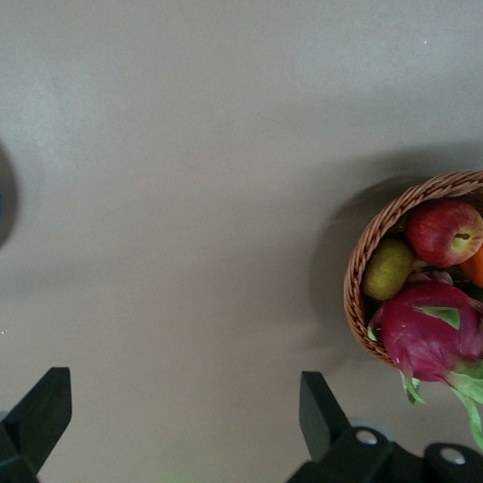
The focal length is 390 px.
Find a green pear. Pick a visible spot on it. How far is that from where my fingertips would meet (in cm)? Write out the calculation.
Where the fingertips would meet: pixel (185, 393), depth ≈ 16.4 cm
Green pear: pixel (389, 267), depth ≈ 41.4 cm
Forward = object depth − fingertip depth = 41.4 − 16.4 = 25.0 cm
Right of the fingertips ≈ 20.2 cm
Down from the fingertips ≈ -4.0 cm
Total distance = √(forward² + right² + down²) = √(25.0² + 20.2² + (-4.0)²) = 32.4 cm
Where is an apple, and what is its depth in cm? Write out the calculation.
Position in the image: (445, 228)
Edges: (444, 199), (444, 267)
Size in the image = 267 − 199 = 68 px
True size ≈ 7.1 cm
Distance = focal length × true size / size in the image = 390 × 7.1 / 68 = 40.7 cm
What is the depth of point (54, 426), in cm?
13.6
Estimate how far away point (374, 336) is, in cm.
43.3
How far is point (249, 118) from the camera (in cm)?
42.7
